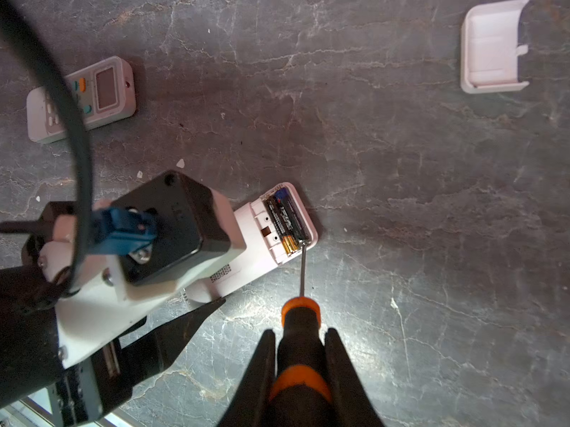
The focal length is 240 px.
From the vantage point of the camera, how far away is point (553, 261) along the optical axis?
152 millimetres

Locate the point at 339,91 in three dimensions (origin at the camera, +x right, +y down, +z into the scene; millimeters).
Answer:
(45, -94, 194)

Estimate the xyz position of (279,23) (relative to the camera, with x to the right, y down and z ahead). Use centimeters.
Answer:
(-0.5, -15.8, 21.0)

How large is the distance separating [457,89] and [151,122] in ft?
0.896

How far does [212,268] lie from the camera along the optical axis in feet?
0.381

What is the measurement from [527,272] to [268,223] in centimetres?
18.2

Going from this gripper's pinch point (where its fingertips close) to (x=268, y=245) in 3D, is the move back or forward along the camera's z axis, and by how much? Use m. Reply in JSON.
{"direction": "forward", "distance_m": 0.095}

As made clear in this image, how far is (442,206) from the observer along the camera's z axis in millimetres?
171

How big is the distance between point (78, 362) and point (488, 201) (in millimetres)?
250

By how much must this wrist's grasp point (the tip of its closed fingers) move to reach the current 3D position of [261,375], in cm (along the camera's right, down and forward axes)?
(-0.9, -0.9, -3.2)

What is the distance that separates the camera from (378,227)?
0.184m

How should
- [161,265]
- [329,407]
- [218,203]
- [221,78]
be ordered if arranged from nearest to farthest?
1. [329,407]
2. [161,265]
3. [218,203]
4. [221,78]

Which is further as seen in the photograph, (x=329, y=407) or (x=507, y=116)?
(x=507, y=116)

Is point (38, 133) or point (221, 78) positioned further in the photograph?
point (38, 133)

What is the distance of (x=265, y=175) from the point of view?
8.29 inches

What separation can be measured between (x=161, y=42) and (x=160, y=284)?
251 mm

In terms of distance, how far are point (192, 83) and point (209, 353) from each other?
23.7 centimetres

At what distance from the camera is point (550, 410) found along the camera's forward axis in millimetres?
152

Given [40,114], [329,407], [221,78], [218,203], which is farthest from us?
[40,114]

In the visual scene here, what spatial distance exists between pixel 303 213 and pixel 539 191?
163 millimetres

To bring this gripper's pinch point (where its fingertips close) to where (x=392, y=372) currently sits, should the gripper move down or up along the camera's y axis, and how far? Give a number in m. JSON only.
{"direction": "down", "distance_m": 0.063}

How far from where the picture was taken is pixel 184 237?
8.4 cm

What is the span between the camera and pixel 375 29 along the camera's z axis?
0.613 ft

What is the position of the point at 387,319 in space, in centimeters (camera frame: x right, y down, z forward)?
(7.8, 7.5, 18.1)

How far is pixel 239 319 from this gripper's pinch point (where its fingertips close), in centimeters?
13.2

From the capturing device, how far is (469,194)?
0.167 metres
